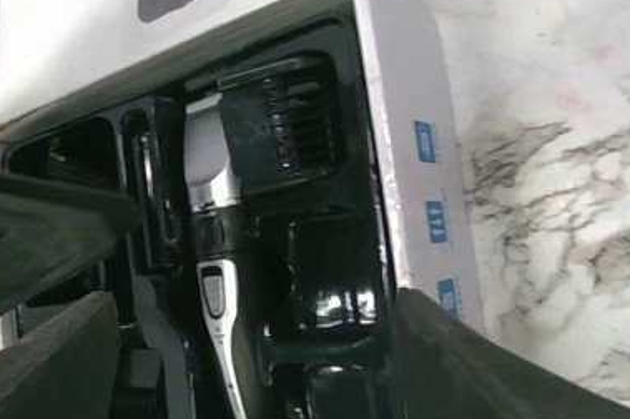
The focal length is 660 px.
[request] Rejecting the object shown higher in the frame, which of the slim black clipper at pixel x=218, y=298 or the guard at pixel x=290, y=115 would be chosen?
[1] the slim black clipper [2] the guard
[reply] 1
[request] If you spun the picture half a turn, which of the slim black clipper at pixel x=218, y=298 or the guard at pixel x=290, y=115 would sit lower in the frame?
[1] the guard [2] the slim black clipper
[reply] 1
